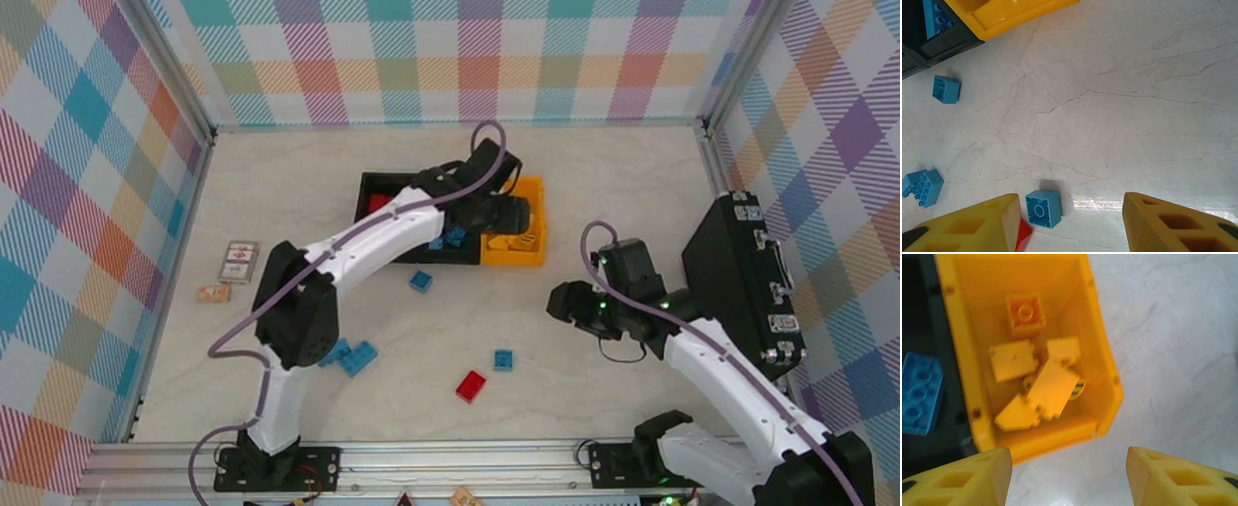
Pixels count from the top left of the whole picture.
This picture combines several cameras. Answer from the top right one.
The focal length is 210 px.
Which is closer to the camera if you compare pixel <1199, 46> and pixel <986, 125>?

pixel <1199, 46>

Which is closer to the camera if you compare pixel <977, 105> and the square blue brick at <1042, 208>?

square blue brick at <1042, 208>

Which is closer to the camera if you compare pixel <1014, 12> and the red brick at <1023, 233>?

pixel <1014, 12>

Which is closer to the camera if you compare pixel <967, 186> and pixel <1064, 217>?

pixel <1064, 217>

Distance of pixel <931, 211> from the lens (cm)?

38.7

